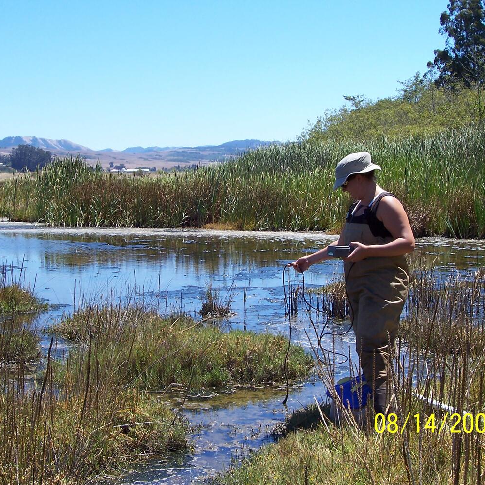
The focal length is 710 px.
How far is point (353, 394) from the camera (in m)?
4.820
